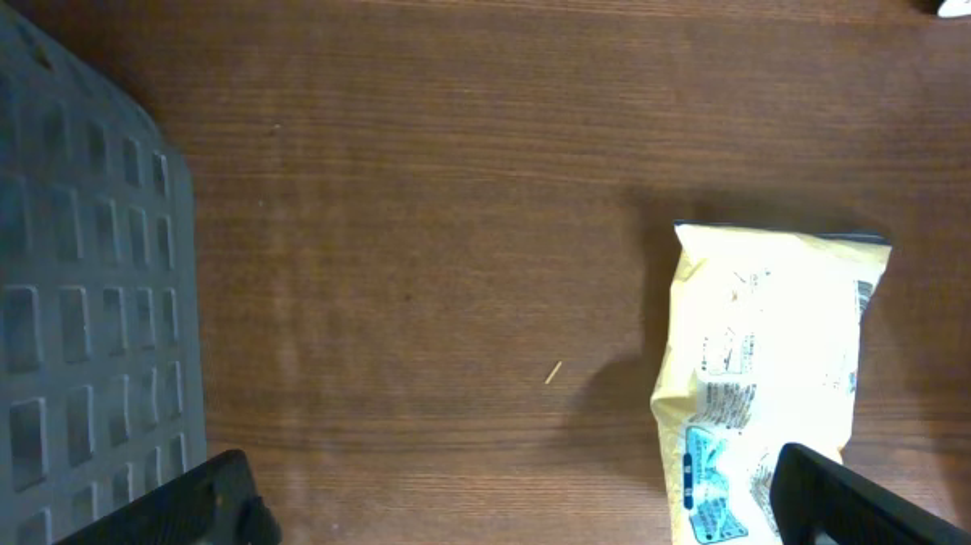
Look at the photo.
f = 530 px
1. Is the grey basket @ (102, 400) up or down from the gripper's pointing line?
Go down.
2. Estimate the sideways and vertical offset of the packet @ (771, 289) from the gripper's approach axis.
Move 14.2 centimetres to the right and 5.6 centimetres down.
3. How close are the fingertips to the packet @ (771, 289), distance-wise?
I'd put it at 24.7 centimetres.
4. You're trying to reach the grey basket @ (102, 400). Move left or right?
That's left.
